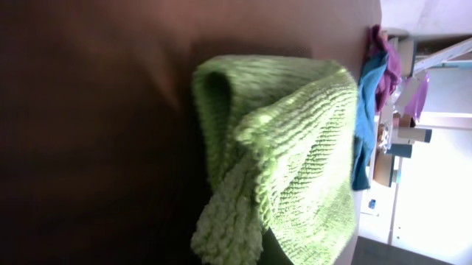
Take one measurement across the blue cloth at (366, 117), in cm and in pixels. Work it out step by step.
Physical size: about 27.8 cm
Endpoints: (356, 190), (375, 55)
Size in the image = sqrt((375 - 356)^2 + (190 - 55)^2) = 136 px
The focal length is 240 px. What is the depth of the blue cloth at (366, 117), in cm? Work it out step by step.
Depth = focal length * physical size / size in the image = 240 * 27.8 / 136 = 49.1 cm
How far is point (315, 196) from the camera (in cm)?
11.1
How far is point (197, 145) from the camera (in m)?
0.089
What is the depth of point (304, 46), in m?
0.176
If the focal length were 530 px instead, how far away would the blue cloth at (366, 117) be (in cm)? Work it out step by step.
Depth = focal length * physical size / size in the image = 530 * 27.8 / 136 = 108.3 cm
